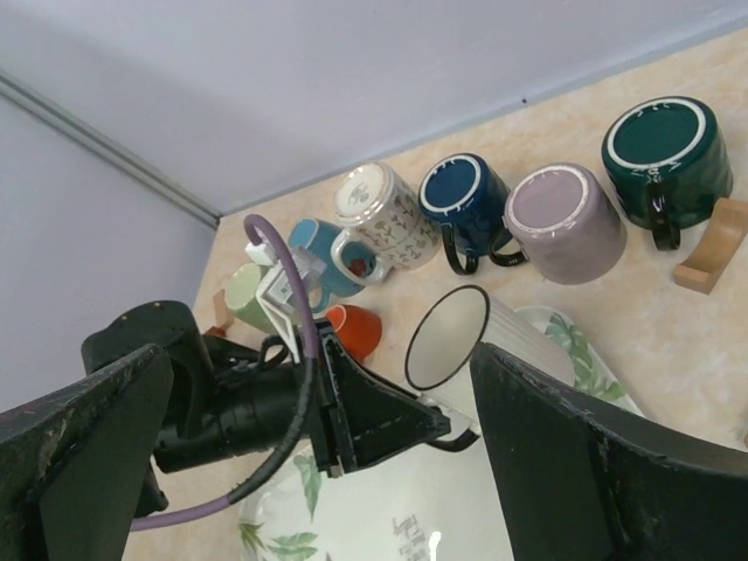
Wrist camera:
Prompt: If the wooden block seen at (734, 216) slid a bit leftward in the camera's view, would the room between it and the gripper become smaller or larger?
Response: smaller

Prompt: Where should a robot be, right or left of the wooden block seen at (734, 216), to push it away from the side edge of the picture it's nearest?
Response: right

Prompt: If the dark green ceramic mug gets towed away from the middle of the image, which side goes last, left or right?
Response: left

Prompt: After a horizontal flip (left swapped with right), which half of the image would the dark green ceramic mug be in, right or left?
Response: left

